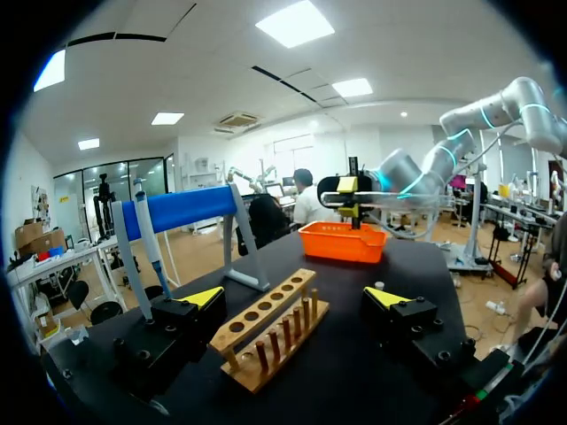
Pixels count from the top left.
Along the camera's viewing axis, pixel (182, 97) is 215.9 centimeters out.
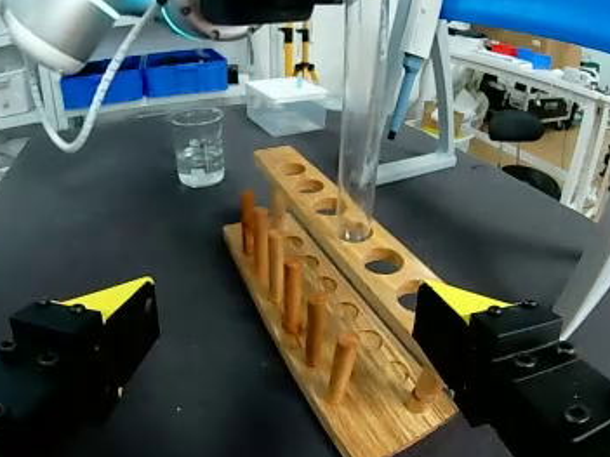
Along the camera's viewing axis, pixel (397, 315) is 15.9 centimeters out.
